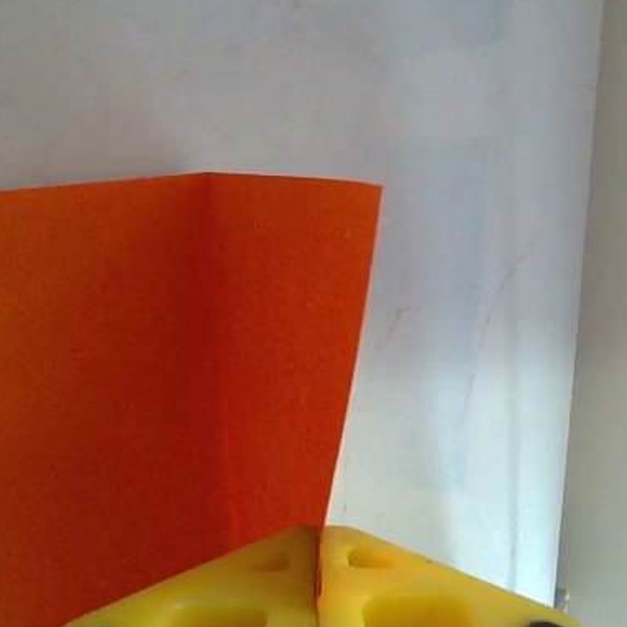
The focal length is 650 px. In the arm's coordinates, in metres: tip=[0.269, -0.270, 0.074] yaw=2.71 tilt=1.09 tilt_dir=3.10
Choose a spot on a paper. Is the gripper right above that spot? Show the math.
Paper: at (28, 419)
Where the gripper would land: (62, 492)
Error right in the picture ≈ -0.006 m
Error up in the picture ≈ 0.016 m
Picture right, in the arm's axes = (cos(yaw), sin(yaw)) = (cos(2.71), sin(2.71)) = (-0.908, 0.418)
Picture up, in the arm's axes = (-sin(yaw), cos(yaw)) = (-0.418, -0.908)
Move = error right × picture right + error up × picture up = -0.006 × (-0.908, 0.418) + 0.016 × (-0.418, -0.908) = (-0.001, -0.017) m
Goal = tip + move = (0.269, -0.270) + (-0.001, -0.017) = (0.268, -0.287) m
Distance to move = √((-0.001)² + (-0.017)²) = 0.017 m
Lined up (within 0.02 m)? 0.017 < 0.02, so yes
